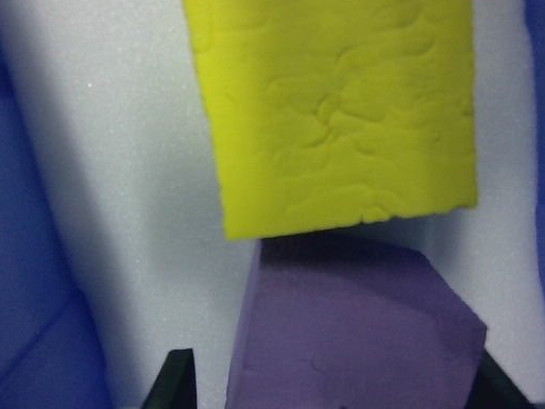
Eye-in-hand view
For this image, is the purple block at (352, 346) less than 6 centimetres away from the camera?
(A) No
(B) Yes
A
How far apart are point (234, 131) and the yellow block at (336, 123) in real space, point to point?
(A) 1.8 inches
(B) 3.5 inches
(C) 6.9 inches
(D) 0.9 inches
D
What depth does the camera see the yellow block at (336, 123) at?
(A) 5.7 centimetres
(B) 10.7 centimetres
B
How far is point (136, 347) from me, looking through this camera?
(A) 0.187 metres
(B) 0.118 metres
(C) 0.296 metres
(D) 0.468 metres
A
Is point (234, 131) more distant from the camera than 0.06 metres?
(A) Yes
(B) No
A
